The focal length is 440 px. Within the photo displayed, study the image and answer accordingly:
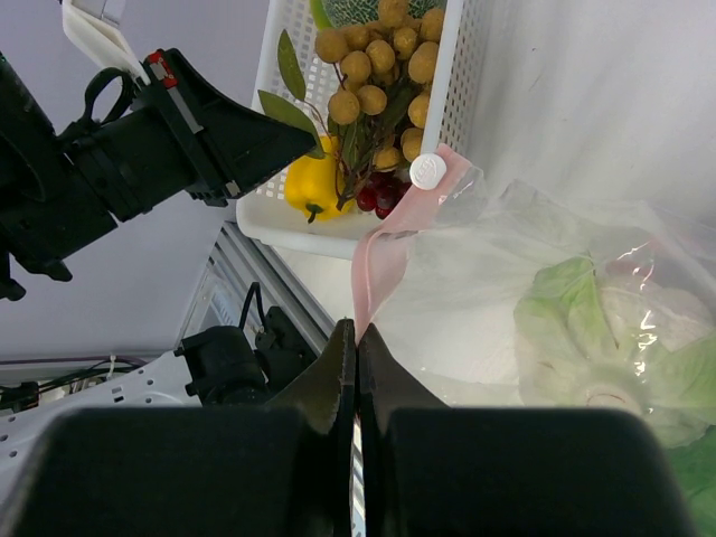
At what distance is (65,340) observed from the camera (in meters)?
0.687

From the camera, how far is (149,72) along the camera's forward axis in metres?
0.248

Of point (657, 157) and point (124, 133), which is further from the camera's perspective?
point (657, 157)

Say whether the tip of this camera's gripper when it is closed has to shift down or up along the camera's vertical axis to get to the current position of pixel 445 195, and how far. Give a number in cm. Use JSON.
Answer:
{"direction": "up", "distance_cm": 5.2}

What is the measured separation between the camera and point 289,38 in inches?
18.80

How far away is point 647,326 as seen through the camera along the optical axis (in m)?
0.265

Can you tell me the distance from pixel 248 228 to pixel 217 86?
25.1 centimetres

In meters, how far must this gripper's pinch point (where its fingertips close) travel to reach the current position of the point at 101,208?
0.188

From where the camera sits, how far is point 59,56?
1.584 feet

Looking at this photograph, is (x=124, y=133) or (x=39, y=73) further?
(x=39, y=73)

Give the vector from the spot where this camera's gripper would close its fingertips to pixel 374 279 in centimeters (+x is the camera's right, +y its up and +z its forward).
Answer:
(0.6, 1.7, 0.1)

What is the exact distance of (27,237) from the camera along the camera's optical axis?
0.756 ft

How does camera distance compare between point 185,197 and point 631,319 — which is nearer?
point 631,319

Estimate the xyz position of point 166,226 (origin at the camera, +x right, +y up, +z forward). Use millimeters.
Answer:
(-306, 73, 679)

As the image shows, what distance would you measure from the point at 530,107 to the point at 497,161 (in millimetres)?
52

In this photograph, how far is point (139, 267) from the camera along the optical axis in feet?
2.265

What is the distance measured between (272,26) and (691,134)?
0.419m

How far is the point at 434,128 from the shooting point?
0.317 metres

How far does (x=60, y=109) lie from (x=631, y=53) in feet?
1.925

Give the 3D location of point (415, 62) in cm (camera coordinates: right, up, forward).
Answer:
(4.2, 16.6, 34.2)

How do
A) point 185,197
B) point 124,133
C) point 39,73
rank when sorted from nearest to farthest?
point 124,133, point 39,73, point 185,197

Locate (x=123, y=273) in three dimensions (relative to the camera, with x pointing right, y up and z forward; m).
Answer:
(-0.374, 0.000, 0.681)

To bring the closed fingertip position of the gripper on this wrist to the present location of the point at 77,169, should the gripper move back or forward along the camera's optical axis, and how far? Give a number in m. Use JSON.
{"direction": "forward", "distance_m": 0.088}

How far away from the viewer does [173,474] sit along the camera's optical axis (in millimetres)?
31

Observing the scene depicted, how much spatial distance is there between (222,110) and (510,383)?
30.6 cm

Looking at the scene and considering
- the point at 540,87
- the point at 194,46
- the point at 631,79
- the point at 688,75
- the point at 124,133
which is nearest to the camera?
the point at 124,133

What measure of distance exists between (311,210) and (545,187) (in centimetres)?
24.6
